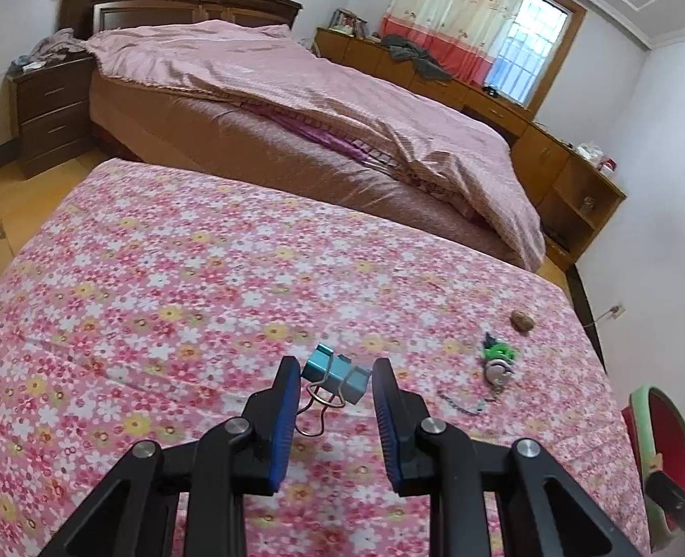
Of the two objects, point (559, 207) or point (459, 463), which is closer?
point (459, 463)

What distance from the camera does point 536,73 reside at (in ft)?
7.527

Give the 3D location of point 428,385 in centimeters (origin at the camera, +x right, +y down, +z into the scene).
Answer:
(5.2, 6.4, 17.8)

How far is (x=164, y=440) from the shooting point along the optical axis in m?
0.108

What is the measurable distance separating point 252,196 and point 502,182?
605 mm

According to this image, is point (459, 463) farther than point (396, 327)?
No

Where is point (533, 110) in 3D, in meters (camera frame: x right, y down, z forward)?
(1.918, -1.691, 2.418)

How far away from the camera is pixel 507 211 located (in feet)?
1.980

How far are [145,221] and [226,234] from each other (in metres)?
0.064

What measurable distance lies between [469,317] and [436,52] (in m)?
3.295

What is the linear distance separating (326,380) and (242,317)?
0.075 m

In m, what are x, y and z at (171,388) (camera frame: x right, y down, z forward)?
(-0.080, 0.051, 0.127)

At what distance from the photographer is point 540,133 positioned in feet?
7.075

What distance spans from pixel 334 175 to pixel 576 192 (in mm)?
2326

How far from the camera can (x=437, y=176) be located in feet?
2.108

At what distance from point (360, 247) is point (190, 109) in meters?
0.834

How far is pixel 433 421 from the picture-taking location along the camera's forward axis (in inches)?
3.06

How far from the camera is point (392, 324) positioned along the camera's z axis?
207 millimetres

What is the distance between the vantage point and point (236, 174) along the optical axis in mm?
780

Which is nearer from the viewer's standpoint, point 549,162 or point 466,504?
point 466,504

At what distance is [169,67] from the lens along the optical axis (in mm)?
834

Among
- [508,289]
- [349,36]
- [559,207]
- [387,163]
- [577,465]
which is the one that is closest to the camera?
[577,465]

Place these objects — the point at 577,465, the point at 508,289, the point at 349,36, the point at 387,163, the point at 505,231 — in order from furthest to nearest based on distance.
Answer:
the point at 349,36 > the point at 387,163 > the point at 505,231 > the point at 508,289 > the point at 577,465
